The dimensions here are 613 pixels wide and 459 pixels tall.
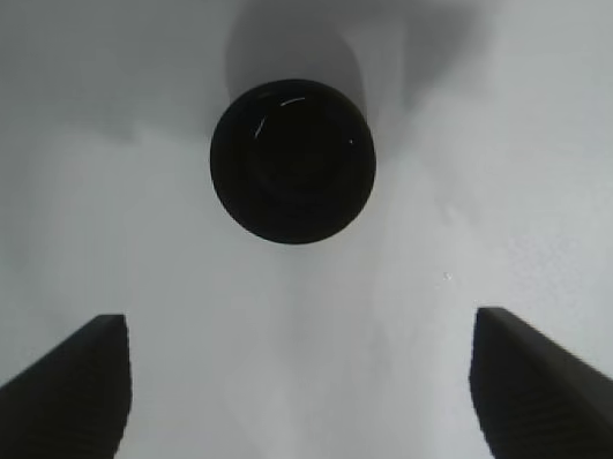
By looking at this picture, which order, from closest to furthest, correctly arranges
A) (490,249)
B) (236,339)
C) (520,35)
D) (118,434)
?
(118,434)
(520,35)
(490,249)
(236,339)

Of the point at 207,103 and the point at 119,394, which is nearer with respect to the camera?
the point at 119,394

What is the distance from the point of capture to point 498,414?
83 millimetres

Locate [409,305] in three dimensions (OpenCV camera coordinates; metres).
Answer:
(0.039, 0.029, 0.225)

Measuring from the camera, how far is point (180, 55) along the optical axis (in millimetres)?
203

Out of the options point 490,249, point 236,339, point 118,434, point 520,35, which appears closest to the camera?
point 118,434

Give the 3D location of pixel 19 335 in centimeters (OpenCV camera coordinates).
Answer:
(-12.6, 4.6, 25.5)

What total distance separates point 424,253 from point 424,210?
17 mm

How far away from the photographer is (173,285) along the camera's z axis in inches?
9.29

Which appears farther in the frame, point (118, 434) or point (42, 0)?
point (42, 0)

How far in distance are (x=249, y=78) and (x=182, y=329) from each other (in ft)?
0.35

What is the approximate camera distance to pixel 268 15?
0.637ft

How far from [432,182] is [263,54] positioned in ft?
0.25

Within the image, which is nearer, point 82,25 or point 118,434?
point 118,434

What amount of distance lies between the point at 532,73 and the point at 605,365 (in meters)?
0.11

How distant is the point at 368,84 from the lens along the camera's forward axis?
19.8 cm

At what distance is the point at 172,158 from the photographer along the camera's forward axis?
21.7 cm

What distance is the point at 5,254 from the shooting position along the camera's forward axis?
242mm

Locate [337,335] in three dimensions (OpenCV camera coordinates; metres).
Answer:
(0.012, 0.042, 0.234)

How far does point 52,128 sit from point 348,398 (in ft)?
0.52

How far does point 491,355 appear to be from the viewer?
4.00 inches

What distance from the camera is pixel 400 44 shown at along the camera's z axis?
19.2 cm

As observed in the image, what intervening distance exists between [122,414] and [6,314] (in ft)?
0.65
